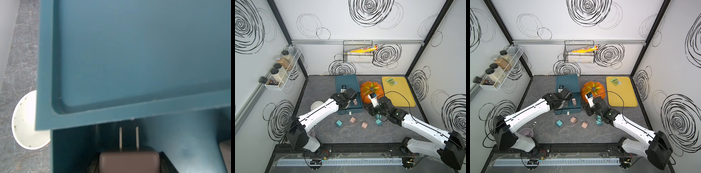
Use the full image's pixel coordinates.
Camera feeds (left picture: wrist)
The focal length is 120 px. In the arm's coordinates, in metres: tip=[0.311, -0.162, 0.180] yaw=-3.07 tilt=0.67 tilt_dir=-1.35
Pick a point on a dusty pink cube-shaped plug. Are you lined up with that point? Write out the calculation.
Dusty pink cube-shaped plug: at (129, 165)
Where the gripper would land if lowered straight down: (129, 157)
Offset right in the image ~ 0.003 m
Offset up in the image ~ 0.002 m
Image right, in the arm's axes = (cos(yaw), sin(yaw)) = (cos(-3.07), sin(-3.07)) = (-0.997, -0.072)
Image up, in the arm's axes = (-sin(yaw), cos(yaw)) = (0.072, -0.997)
Move = offset right * image right + offset up * image up = 0.003 * (-0.997, -0.072) + 0.002 * (0.072, -0.997) = (-0.003, -0.002) m
Goal = tip + move = (0.311, -0.162) + (-0.003, -0.002) = (0.308, -0.164) m
Distance to move = sqrt((-0.003)**2 + (-0.002)**2) = 0.004 m
Lined up (within 0.02 m)? 0.004 < 0.02, so yes
